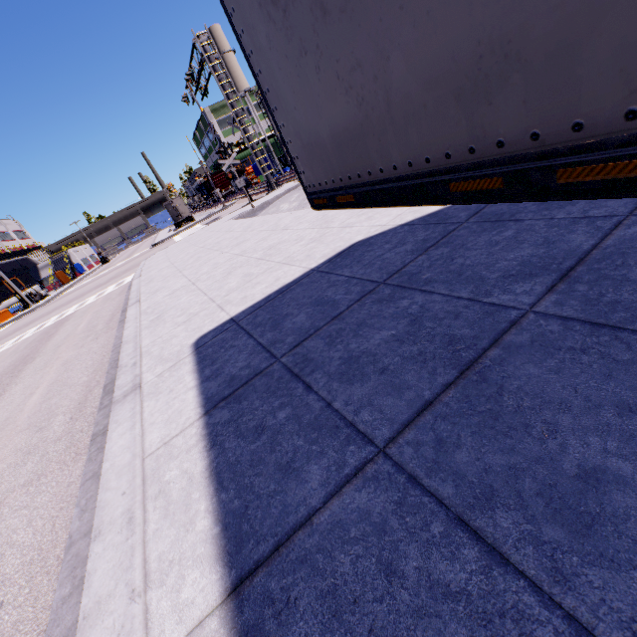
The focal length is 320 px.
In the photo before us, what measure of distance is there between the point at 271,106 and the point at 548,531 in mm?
2929

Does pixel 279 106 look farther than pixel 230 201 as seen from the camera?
No

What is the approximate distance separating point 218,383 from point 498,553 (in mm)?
2333

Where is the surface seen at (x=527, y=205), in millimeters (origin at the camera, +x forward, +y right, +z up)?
(3160, 2069, 1121)

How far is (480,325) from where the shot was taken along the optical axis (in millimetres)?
2018

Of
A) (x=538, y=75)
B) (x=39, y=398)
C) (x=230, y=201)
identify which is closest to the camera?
(x=538, y=75)

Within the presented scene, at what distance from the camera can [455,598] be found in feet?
3.35

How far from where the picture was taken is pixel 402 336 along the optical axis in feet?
7.43

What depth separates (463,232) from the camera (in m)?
3.28

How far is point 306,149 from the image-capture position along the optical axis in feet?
7.68

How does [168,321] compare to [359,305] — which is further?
[168,321]

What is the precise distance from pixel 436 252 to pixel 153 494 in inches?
120

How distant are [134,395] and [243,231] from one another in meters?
8.47

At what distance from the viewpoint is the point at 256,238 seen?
28.0 feet

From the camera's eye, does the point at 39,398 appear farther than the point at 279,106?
Yes

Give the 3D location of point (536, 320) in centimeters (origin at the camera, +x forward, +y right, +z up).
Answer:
(185, 127, -1)

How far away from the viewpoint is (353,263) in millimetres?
3887

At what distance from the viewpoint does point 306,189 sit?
9.01 feet

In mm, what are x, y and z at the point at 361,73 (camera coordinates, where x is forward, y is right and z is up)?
(1457, 198, 1122)

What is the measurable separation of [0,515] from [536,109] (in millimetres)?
5006

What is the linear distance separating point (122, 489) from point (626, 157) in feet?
9.66

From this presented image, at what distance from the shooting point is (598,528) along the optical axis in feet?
3.33

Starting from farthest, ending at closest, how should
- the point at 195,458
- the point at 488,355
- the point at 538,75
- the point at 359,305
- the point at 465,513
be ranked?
the point at 359,305 > the point at 195,458 > the point at 488,355 > the point at 465,513 > the point at 538,75
